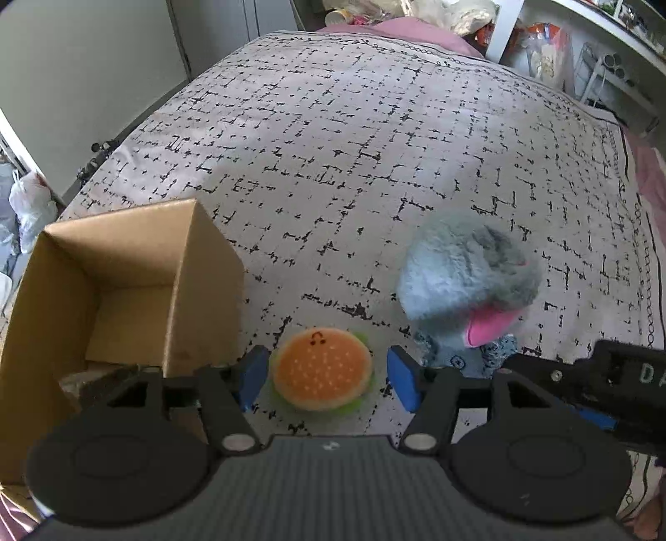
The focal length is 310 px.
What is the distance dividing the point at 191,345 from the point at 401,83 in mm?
417

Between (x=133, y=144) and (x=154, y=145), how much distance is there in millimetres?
41

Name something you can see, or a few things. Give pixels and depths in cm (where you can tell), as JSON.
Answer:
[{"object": "small orange burger plush", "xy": [320, 368], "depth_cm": 16.4}, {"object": "grey plush mouse", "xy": [465, 279], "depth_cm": 13.3}, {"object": "white plastic bag", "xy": [29, 207]}, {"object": "open cardboard box", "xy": [124, 291], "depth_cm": 22.5}, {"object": "bedspread", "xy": [354, 145], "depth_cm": 29.2}]

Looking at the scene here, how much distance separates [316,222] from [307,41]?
448 millimetres

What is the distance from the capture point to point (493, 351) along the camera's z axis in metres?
0.175

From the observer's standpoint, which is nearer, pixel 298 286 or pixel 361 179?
pixel 298 286

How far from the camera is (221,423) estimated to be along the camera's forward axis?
65 millimetres

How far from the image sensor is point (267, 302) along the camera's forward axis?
8.64 inches

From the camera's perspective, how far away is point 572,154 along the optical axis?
286 mm

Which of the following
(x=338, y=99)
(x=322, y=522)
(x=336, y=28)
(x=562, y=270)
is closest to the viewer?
(x=322, y=522)

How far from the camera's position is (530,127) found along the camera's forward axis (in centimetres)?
30.5

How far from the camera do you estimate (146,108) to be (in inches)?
44.33

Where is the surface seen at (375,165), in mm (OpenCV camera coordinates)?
(43, -105, 275)

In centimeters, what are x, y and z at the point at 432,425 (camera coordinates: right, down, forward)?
(2.5, 3.6, 6.5)

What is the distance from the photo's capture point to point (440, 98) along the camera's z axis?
0.343 metres

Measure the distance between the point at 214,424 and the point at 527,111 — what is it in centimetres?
49.8

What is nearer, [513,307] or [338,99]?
[513,307]

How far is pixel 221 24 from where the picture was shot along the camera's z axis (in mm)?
952
